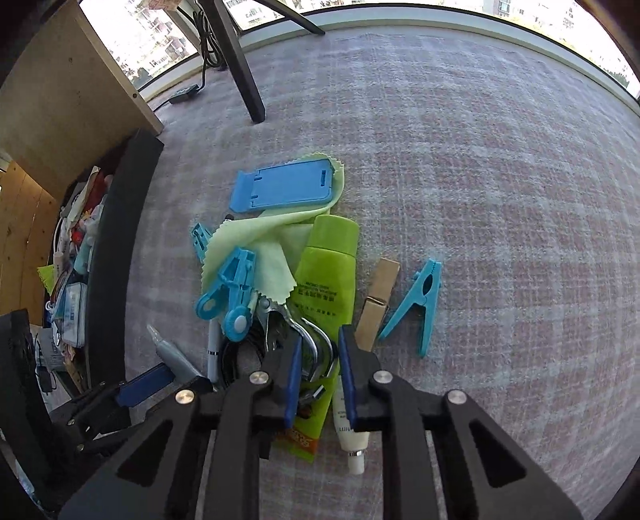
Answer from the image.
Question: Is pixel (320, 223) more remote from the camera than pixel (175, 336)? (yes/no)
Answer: no

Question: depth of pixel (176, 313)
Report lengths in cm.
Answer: 17.8

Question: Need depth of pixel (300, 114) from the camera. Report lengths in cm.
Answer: 18.6

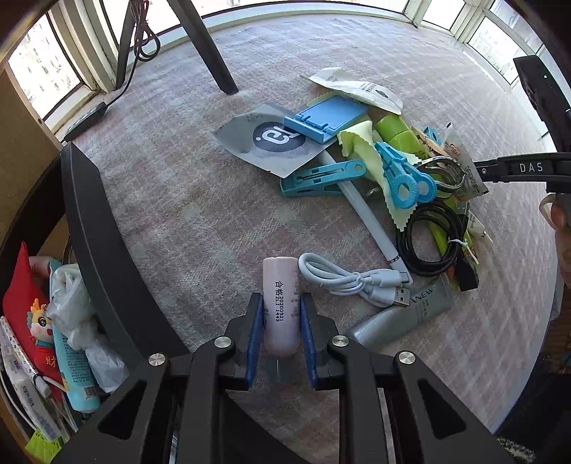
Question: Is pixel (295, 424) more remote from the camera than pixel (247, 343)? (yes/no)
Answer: yes

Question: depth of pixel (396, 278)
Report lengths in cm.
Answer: 12.2

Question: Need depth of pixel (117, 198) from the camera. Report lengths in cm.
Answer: 13.6

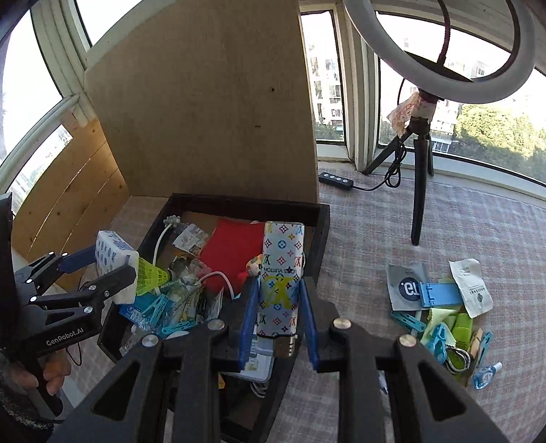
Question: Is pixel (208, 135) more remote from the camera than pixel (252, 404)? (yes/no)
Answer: yes

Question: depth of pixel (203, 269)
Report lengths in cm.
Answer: 31.5

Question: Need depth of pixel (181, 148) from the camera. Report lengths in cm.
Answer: 38.8

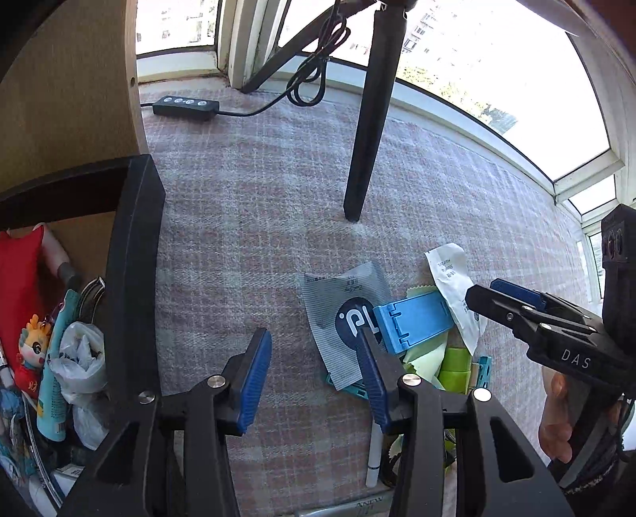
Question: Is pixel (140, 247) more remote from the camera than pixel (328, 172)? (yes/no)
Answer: no

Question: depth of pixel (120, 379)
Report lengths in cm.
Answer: 7.7

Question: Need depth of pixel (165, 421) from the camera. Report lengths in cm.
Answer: 6.2

